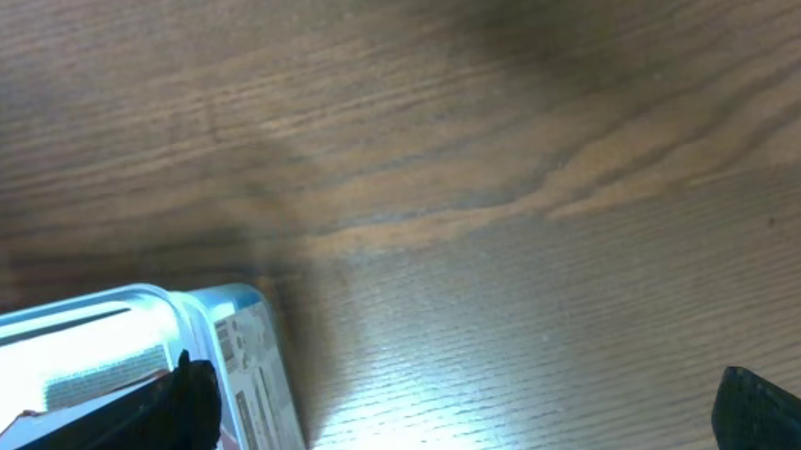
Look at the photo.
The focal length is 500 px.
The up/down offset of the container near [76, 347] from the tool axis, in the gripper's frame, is 2.7 in down.
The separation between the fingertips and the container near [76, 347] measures 8.3 in.
